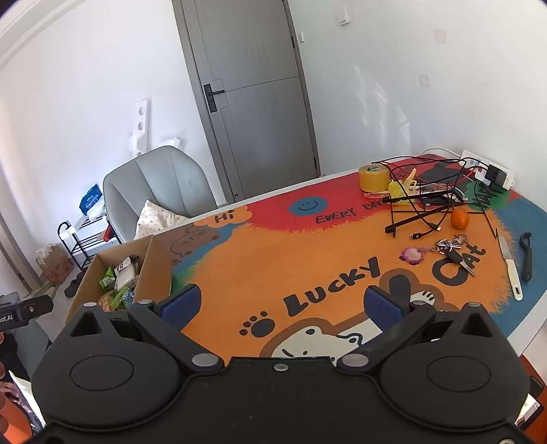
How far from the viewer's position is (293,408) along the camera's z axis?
42 millimetres

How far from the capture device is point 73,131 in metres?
1.446

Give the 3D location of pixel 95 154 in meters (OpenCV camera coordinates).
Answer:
(-1.501, -0.571, 1.605)

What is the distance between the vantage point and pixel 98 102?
141.7 centimetres

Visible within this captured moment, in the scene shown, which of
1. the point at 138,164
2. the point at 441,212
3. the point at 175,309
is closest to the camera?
the point at 175,309

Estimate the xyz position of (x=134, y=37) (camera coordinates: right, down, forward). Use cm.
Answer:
(-108.2, -139.0, 126.0)

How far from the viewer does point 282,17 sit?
1475mm

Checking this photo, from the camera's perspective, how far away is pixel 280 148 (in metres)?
2.010

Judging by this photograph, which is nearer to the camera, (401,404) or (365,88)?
(401,404)

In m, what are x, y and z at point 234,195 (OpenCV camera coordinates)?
(-0.394, -0.252, 2.111)

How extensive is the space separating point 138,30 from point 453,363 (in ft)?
7.183

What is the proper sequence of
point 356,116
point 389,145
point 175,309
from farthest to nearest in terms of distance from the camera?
point 356,116, point 389,145, point 175,309

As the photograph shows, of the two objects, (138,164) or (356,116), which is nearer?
(138,164)

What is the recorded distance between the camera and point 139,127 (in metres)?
1.579

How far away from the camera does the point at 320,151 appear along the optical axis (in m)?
2.008

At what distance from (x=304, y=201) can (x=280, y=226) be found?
111 millimetres

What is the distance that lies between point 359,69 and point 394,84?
0.273 metres

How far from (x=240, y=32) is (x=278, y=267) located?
1.840 m

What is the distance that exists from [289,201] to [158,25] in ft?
5.895

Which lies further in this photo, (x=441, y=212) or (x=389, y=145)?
(x=389, y=145)

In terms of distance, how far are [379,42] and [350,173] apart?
2.137 ft

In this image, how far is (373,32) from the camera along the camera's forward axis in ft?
2.612

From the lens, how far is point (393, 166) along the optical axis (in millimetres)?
696
